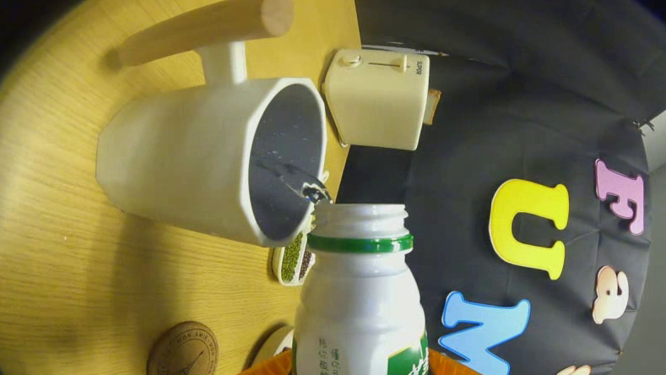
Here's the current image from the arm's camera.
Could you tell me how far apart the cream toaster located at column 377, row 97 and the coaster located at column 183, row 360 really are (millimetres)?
About 451 mm.
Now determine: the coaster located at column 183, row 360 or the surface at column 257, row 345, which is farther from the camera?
The surface at column 257, row 345.
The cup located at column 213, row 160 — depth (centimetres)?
About 8.5 cm.
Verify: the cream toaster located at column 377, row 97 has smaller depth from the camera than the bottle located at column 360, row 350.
No.
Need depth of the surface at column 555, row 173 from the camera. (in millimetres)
About 714 mm.
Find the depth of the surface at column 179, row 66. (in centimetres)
About 15.4 cm.
